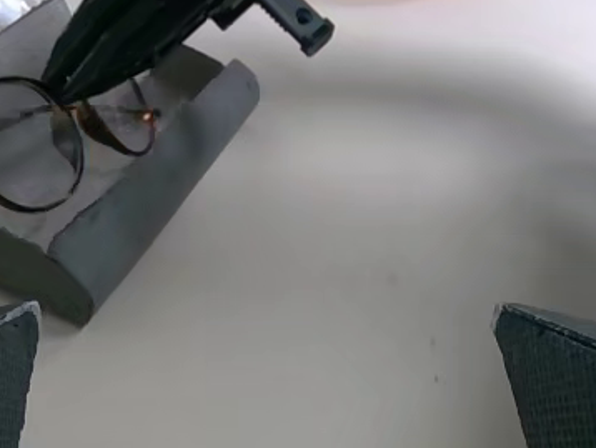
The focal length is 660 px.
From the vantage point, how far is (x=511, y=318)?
0.337 ft

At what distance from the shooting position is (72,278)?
209mm

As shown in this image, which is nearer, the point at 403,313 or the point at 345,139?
the point at 403,313

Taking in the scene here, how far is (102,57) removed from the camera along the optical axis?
250 mm

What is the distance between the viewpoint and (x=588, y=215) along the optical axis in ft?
1.055

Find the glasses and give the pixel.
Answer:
(34, 149)

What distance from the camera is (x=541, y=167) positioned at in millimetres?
345

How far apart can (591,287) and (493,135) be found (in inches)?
4.17

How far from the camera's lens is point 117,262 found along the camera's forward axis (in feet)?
0.754

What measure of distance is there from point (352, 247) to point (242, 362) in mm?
77

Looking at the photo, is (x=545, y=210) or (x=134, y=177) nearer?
(x=134, y=177)

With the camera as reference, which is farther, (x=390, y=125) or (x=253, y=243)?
(x=390, y=125)

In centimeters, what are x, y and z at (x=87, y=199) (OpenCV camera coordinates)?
(-8.3, -1.0, 25.3)

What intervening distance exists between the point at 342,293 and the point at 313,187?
63 millimetres

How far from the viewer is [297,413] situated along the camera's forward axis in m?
0.209

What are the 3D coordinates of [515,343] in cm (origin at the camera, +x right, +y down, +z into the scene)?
(3.2, 1.8, 10.2)

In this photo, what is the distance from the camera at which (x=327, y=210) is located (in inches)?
11.39

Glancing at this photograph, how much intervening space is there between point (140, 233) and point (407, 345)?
0.105m
